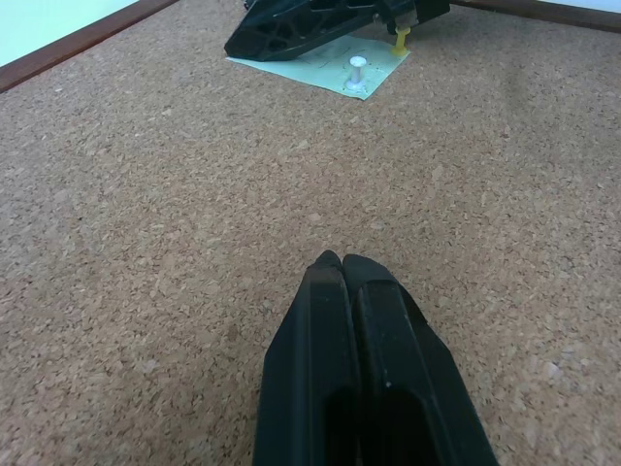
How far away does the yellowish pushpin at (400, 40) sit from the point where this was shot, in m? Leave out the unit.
0.179
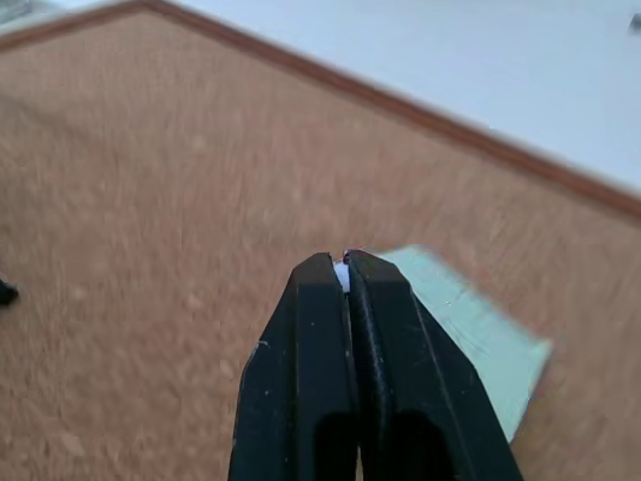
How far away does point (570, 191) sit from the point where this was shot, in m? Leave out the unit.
0.203
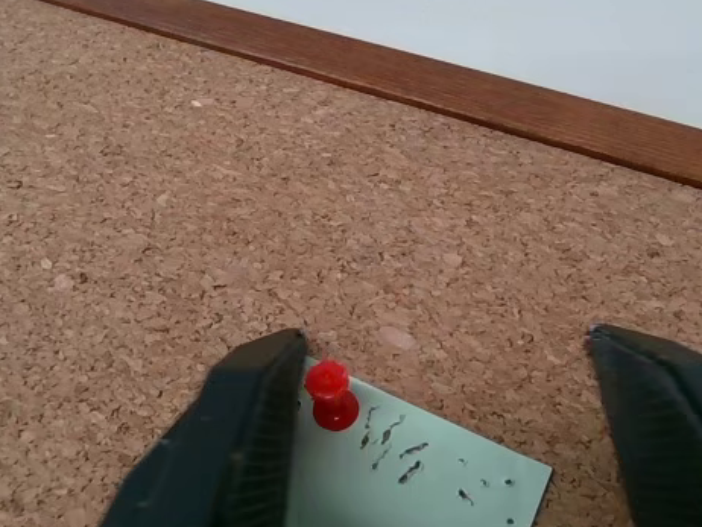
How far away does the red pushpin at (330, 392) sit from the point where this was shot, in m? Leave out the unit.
0.090
